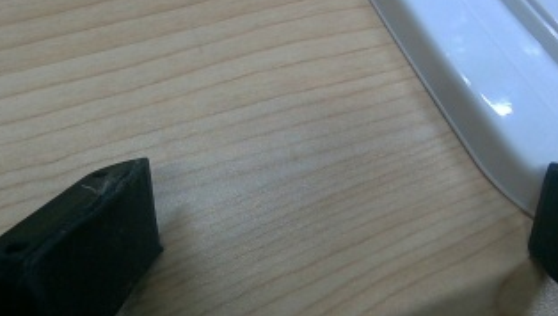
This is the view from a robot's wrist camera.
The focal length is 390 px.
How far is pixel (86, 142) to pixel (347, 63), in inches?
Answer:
approx. 3.2 in
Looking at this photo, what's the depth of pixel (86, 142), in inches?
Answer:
approx. 4.5 in
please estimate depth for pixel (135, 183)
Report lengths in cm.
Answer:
approx. 7.8 cm
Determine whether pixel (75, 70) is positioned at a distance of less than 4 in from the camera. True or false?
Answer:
false
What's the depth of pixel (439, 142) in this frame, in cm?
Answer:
approx. 10.6 cm
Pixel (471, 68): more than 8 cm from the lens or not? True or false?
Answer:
true
